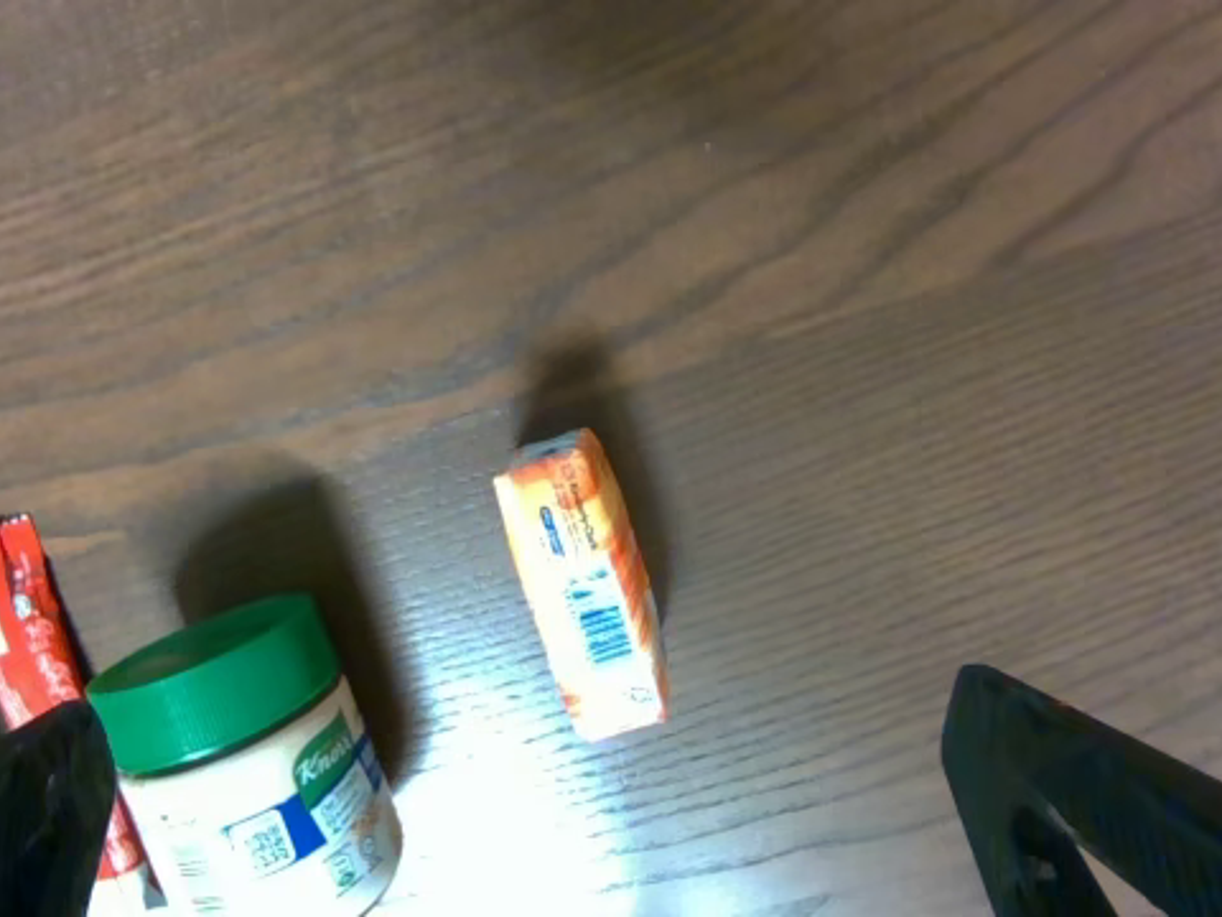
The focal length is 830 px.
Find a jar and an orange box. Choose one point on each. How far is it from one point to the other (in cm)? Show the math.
Jar: at (250, 778), depth ~ 20.9 cm
Orange box: at (574, 543), depth ~ 20.6 cm
Offset in the image plane ~ 10.1 cm
Depth offset = 20.9 - 20.6 = 0.3 cm
Total distance = sqrt(offset in the image plane**2 + depth offset**2) = sqrt(10.1**2 + 0.3**2) = 10.1 cm
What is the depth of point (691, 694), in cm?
26.5
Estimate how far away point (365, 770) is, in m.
0.23
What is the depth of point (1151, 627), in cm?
25.2
